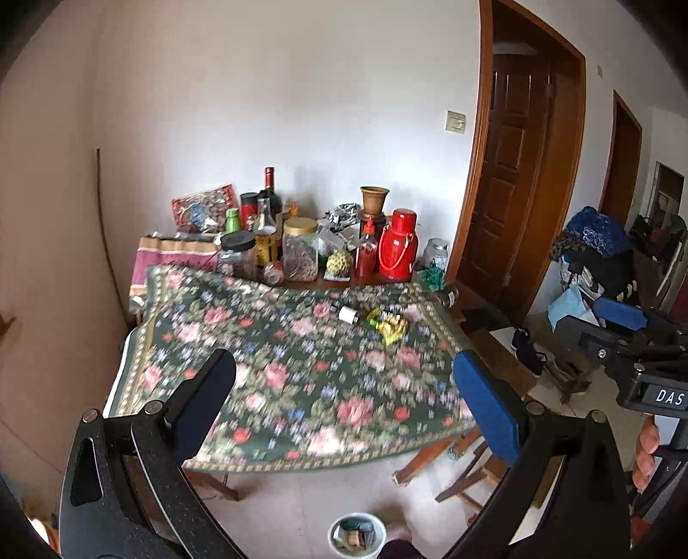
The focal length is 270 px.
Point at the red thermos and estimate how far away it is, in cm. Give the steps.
Pixel: (397, 244)
Edge pixels: (391, 279), (406, 209)
Span in pixels = √((406 − 391)² + (279 − 209)²) = 72 px
True span ≈ 19.6 cm
Depth = focal length × true span ÷ span in pixels = 270 × 19.6 ÷ 72 = 73.5 cm
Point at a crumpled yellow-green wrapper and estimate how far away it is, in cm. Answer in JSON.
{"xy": [390, 327], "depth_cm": 55.0}
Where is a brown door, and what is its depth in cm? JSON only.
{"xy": [511, 172], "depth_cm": 147.2}
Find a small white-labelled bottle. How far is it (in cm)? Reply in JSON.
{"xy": [348, 314], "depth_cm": 57.8}
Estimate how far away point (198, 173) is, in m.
0.78
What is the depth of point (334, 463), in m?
0.38
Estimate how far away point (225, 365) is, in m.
0.10
